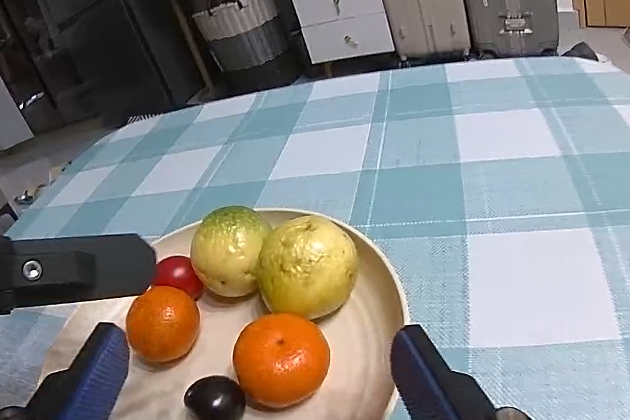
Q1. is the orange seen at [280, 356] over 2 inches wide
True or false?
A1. False

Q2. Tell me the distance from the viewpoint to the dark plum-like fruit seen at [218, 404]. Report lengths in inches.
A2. I'd say 6.7 inches.

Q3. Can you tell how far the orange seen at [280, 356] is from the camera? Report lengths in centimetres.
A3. Close to 16.6 centimetres.

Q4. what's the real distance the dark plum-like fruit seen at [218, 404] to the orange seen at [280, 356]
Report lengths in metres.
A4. Just about 0.035 metres.

